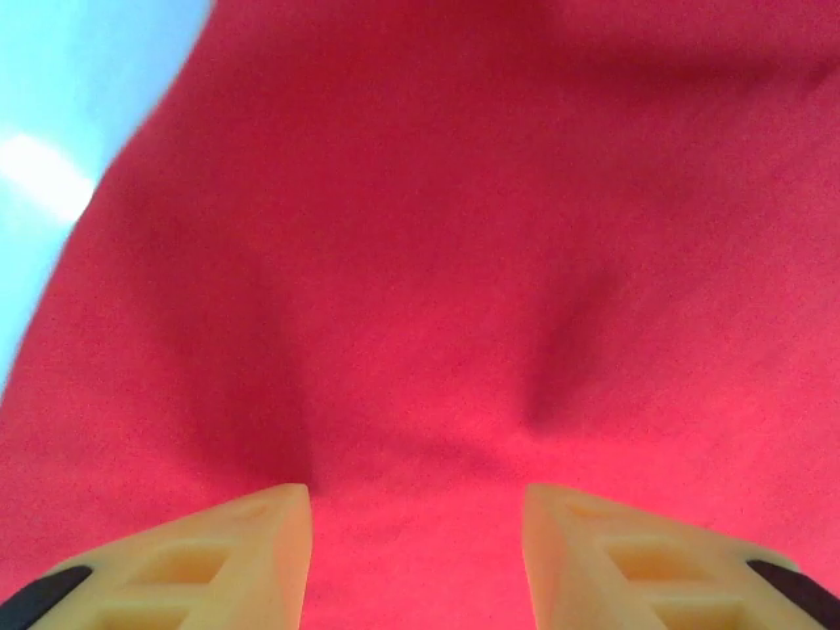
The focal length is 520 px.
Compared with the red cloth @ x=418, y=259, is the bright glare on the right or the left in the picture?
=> left
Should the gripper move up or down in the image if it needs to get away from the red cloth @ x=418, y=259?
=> down
